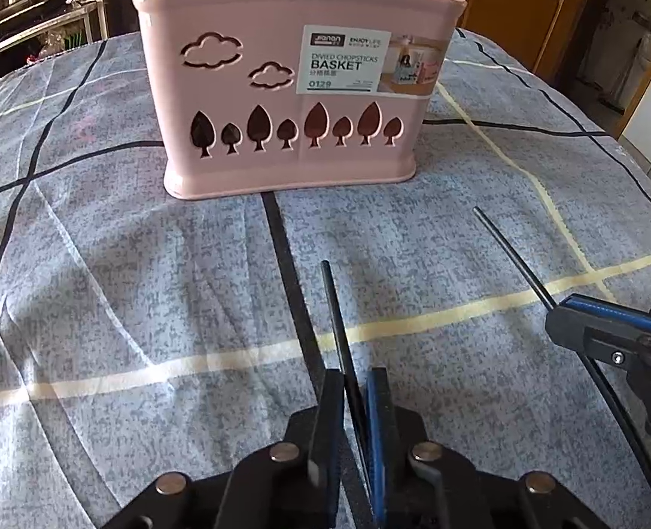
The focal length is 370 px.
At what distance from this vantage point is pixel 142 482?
0.099 meters

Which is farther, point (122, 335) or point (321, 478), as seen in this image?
point (122, 335)

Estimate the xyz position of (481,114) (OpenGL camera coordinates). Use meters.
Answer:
(0.130, 0.130, -0.275)

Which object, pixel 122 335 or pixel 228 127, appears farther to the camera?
pixel 228 127

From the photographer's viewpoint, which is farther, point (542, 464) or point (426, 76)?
point (426, 76)

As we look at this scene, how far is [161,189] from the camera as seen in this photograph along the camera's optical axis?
18.7 cm

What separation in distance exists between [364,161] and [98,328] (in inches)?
6.15

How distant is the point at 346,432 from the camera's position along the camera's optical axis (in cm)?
11.5

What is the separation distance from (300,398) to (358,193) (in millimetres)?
113

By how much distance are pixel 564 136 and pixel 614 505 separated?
31.1 centimetres

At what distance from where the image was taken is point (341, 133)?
0.182m

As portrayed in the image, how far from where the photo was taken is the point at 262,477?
0.067 m

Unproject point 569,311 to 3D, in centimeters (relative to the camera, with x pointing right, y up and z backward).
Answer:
(10.1, -1.8, -12.7)

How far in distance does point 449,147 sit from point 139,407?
0.236m

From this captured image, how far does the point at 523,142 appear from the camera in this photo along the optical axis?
258mm

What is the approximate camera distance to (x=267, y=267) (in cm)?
15.9

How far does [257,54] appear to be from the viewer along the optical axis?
13.6cm

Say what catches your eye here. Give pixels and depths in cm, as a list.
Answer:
- pink divided chopstick basket (298, 113): 16.5 cm
- blue checked tablecloth (118, 292): 14.2 cm
- black chopstick (334, 310): 14.7 cm
